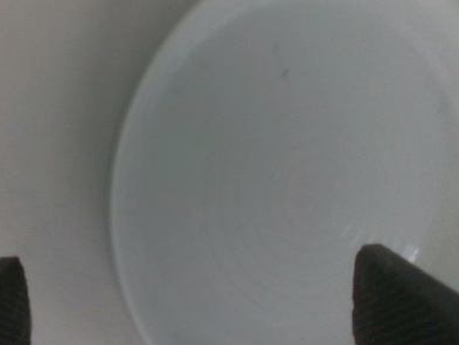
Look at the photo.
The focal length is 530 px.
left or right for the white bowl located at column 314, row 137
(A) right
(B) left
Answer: (A)
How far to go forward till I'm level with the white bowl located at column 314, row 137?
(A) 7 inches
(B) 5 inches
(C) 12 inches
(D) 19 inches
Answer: (B)
